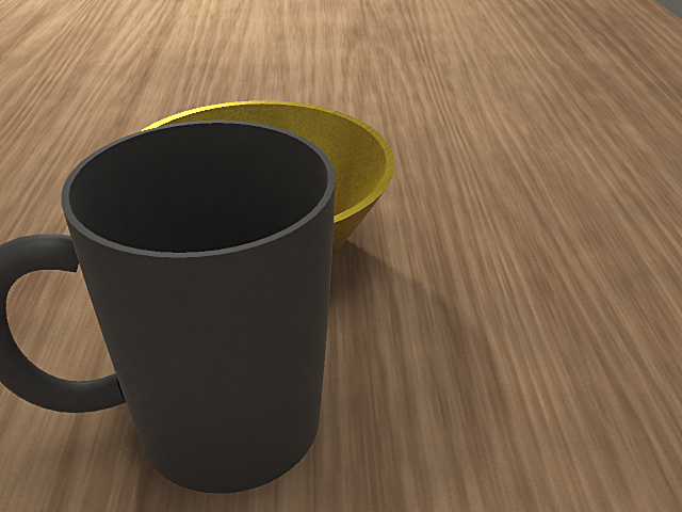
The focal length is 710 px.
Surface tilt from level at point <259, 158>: 89°
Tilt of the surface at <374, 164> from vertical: 28°
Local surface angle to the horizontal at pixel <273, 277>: 89°
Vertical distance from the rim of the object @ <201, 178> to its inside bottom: 9 cm
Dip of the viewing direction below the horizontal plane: 36°
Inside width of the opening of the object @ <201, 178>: 7 cm
